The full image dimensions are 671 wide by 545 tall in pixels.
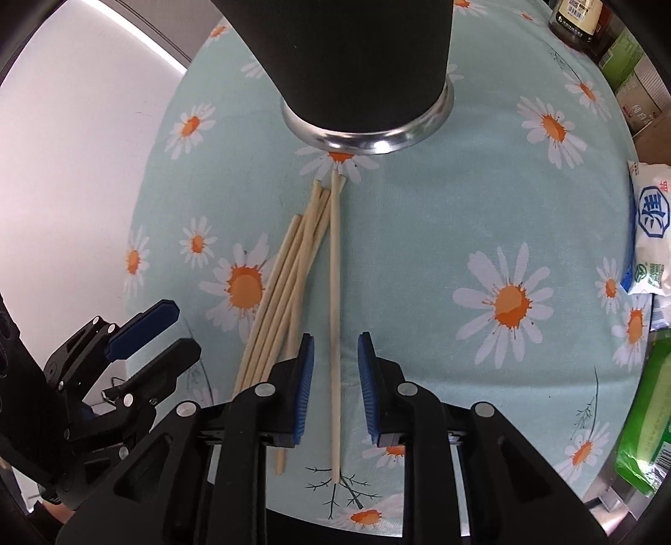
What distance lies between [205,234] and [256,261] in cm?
4.9

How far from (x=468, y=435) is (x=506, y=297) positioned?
0.084 meters

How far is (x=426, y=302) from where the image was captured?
12.8 centimetres

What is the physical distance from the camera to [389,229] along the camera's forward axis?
0.134m

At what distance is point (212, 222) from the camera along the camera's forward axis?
162 mm

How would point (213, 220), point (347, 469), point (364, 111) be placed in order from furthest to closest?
point (213, 220)
point (347, 469)
point (364, 111)

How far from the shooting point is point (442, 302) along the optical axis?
126 millimetres

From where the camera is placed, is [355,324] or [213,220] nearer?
[355,324]

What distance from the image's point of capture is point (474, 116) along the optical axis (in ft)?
0.400

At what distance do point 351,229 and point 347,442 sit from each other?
127 mm

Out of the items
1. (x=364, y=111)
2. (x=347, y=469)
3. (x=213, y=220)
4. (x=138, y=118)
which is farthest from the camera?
(x=138, y=118)

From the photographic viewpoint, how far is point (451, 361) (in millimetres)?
123

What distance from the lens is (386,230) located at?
0.135 m

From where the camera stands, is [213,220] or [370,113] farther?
[213,220]

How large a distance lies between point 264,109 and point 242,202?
7.7 centimetres

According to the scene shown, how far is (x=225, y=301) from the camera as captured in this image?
157 millimetres

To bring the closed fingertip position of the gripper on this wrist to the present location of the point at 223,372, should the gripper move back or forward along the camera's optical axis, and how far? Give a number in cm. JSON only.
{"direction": "forward", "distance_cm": 2.7}

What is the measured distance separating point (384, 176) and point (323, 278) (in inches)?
2.65

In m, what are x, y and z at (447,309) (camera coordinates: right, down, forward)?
(0.060, 0.016, 0.125)

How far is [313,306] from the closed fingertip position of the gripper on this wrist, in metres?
0.028

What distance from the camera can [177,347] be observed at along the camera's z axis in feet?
0.359

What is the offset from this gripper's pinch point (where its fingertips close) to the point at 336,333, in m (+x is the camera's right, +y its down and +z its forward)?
(0.001, -0.006, 0.010)

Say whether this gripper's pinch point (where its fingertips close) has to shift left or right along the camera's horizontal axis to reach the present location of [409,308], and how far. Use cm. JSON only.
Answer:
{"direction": "right", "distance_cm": 3.9}

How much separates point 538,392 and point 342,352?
127 mm

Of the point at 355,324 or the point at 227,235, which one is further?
the point at 227,235

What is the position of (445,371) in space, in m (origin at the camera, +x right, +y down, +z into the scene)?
(0.061, 0.050, 0.124)

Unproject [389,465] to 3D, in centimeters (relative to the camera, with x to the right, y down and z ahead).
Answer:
(3.6, 11.7, 12.7)
